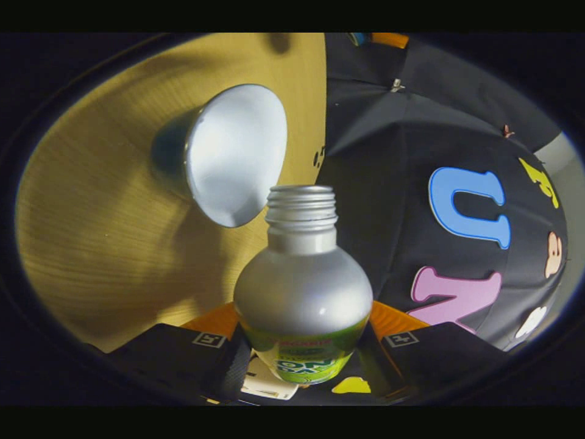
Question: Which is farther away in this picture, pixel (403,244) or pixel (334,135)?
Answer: pixel (334,135)

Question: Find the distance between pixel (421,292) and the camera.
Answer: 0.353 m

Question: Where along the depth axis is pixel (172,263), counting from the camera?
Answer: 0.108 m

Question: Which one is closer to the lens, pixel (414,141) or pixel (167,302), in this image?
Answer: pixel (167,302)

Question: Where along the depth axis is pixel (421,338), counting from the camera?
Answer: 0.058 m

